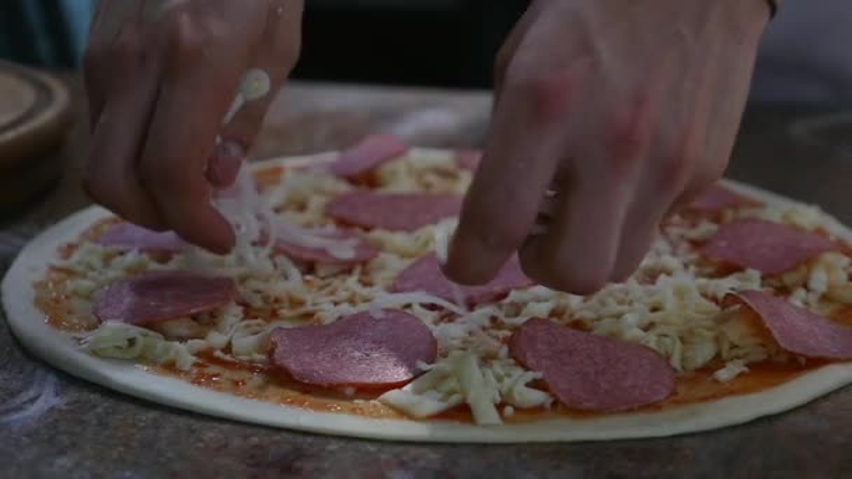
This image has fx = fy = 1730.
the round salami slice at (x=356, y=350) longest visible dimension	6.1 cm
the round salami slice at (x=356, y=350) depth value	63.7 cm
